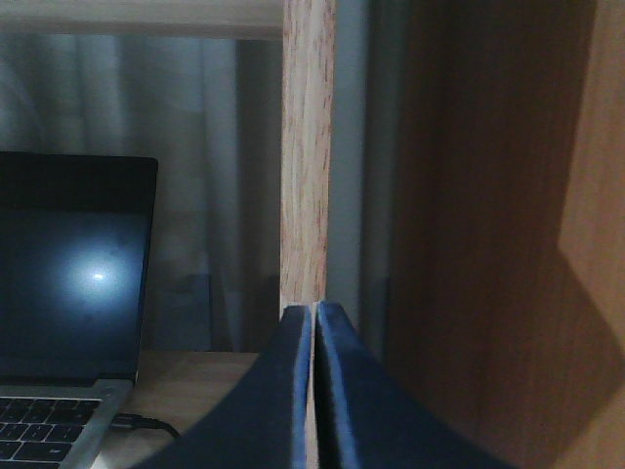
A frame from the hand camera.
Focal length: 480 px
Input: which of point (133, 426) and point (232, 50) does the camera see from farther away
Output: point (232, 50)
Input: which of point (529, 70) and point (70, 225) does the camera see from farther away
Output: point (70, 225)
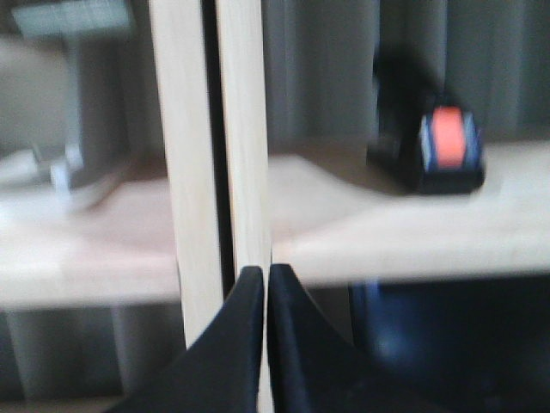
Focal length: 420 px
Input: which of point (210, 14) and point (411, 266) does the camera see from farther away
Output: point (411, 266)
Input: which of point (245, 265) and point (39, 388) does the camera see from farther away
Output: point (39, 388)
